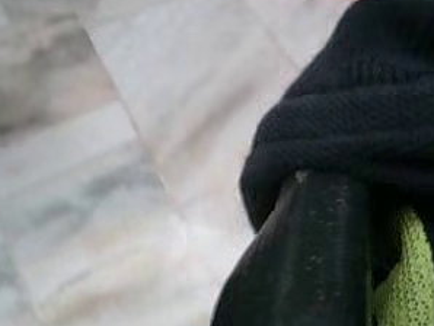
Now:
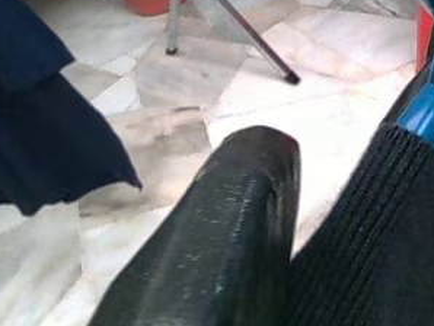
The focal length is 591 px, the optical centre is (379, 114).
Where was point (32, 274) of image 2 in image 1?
out of view
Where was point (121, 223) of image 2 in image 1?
[13, 147]
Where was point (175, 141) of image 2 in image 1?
[56, 54]
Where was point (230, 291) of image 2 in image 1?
on the gripper
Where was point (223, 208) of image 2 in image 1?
on the gripper
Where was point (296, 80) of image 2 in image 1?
out of view
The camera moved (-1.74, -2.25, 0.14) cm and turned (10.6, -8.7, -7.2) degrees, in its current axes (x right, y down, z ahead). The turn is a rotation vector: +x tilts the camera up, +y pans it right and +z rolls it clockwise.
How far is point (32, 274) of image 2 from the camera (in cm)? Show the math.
In image 1: out of view, so can't triangulate
Depth by eye ≈ 115.3 cm
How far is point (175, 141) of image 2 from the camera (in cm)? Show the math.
In image 1: (56, 54)
Lens distortion: small
Corrected for the turn = (56, 54) rotated by (-10.6, 8.7, 7.2) degrees = (169, 132)
Parallax in y = 132 − 141 = -9 px, too small to triangulate
Depth by eye ≈ 134.2 cm
